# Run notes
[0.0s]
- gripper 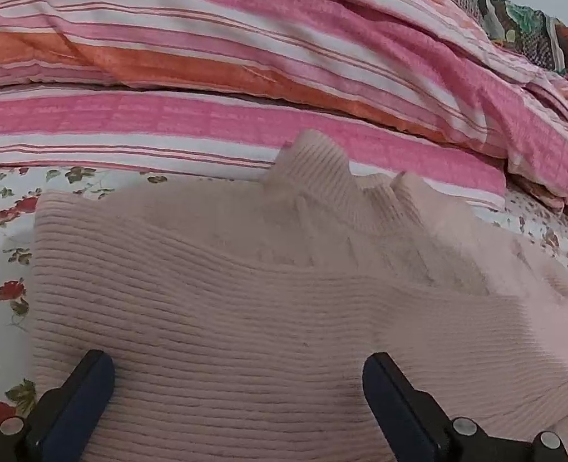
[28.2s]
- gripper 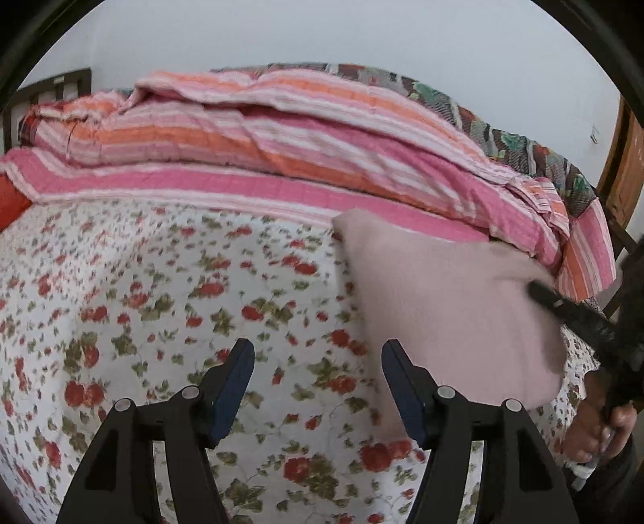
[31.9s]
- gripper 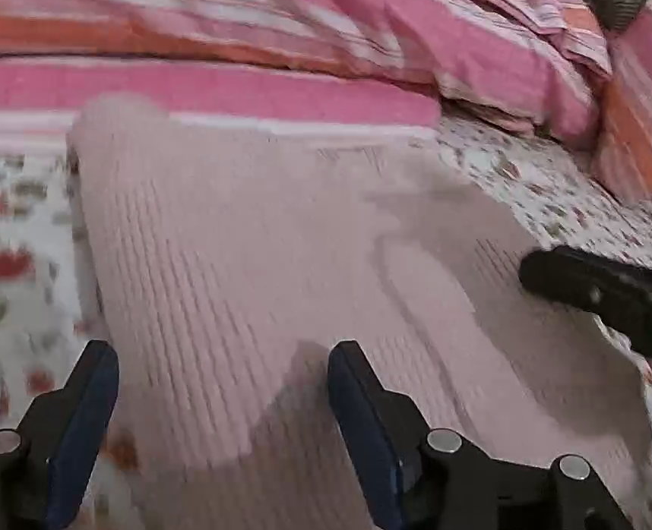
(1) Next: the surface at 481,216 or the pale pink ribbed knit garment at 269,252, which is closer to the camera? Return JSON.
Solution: {"result": "pale pink ribbed knit garment at 269,252"}
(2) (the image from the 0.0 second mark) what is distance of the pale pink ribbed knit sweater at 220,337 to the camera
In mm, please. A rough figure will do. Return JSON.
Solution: {"result_mm": 119}
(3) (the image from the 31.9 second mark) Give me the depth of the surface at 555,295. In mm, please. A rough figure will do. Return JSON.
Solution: {"result_mm": 176}
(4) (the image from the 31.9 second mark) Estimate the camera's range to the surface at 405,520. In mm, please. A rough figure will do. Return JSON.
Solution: {"result_mm": 74}
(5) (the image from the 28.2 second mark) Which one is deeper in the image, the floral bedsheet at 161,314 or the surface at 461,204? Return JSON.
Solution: {"result": "surface at 461,204"}
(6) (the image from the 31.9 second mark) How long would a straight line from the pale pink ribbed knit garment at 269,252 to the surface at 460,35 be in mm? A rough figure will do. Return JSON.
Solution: {"result_mm": 360}
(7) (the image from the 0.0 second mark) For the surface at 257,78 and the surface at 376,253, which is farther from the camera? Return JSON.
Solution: {"result": "surface at 257,78"}
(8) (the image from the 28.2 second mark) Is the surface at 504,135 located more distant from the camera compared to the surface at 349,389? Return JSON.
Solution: {"result": true}
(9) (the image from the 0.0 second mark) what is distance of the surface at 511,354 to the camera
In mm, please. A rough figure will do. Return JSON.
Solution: {"result_mm": 153}
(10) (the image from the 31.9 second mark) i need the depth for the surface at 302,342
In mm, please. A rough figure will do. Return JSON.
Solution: {"result_mm": 141}
